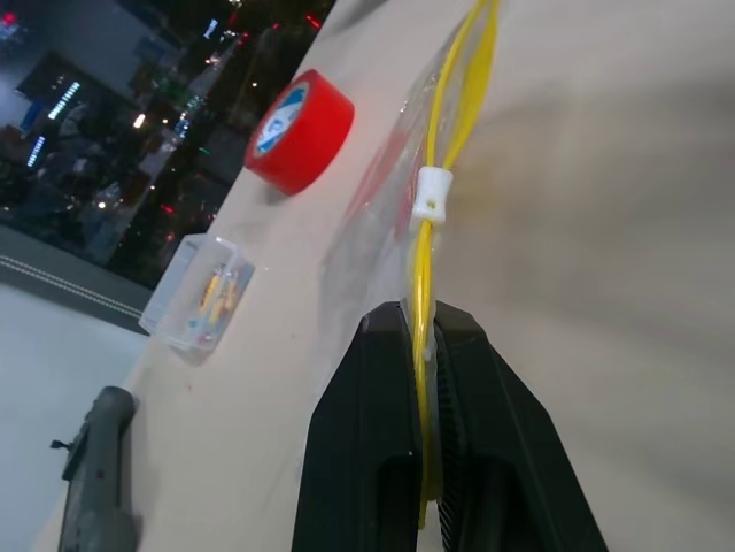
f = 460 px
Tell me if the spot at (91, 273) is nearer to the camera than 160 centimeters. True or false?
true
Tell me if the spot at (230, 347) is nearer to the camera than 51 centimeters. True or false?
true
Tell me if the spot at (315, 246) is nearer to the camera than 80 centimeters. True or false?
true
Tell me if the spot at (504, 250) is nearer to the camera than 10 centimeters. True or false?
false
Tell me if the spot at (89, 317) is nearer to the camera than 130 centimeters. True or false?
true
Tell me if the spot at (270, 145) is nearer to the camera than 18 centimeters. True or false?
false
